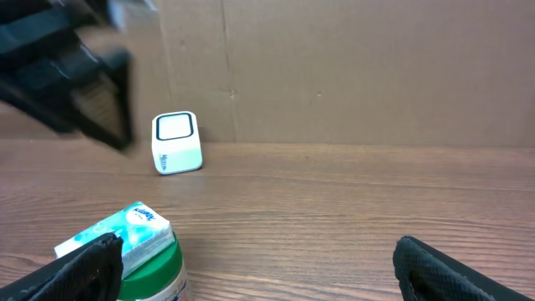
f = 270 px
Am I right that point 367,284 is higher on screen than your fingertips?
no
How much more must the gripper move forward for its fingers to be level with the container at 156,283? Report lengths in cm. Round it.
8
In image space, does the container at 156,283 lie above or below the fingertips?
below
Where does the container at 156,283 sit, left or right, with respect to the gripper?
left
